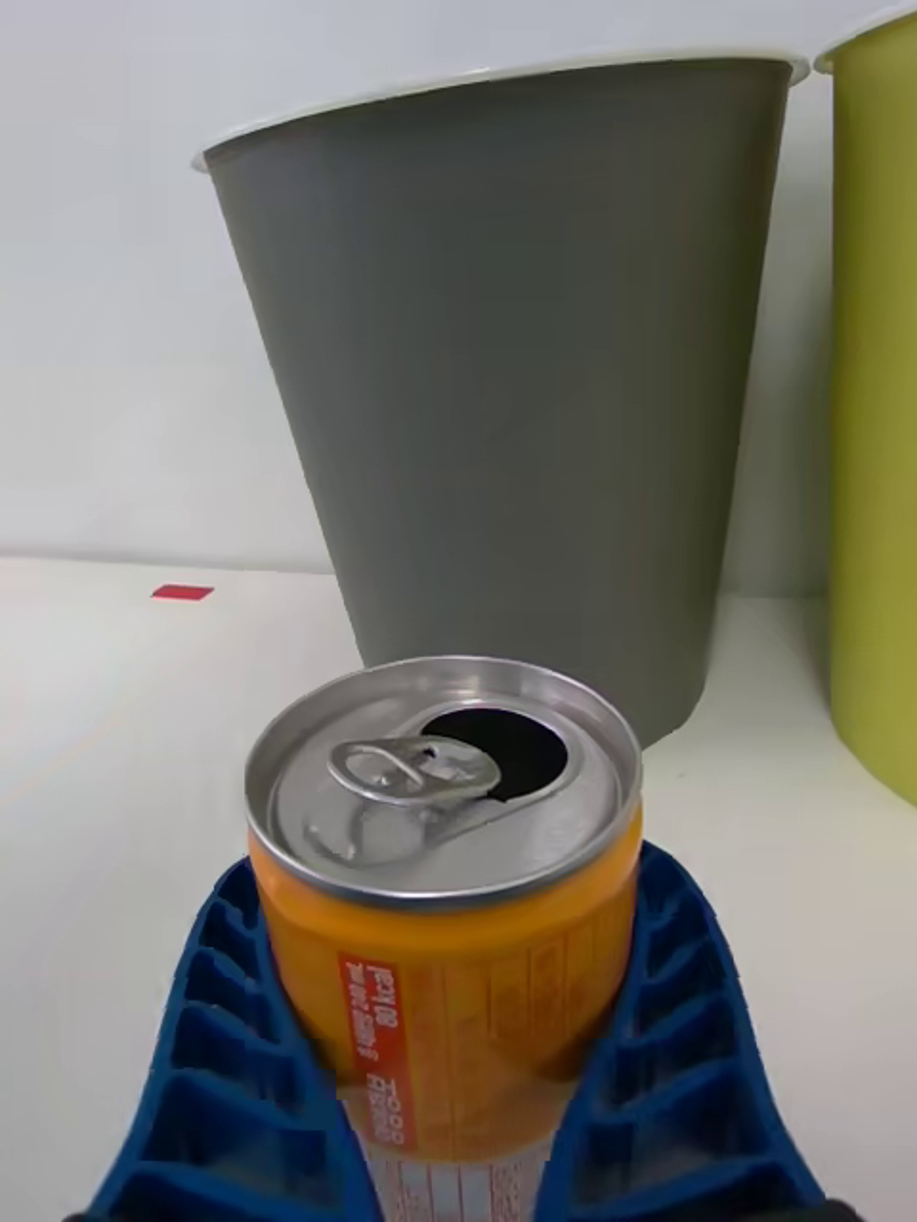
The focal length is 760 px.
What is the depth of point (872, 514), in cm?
23.5
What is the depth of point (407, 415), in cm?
22.9
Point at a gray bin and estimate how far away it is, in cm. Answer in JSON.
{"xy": [520, 367], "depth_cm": 21.4}
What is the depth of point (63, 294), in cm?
48.0
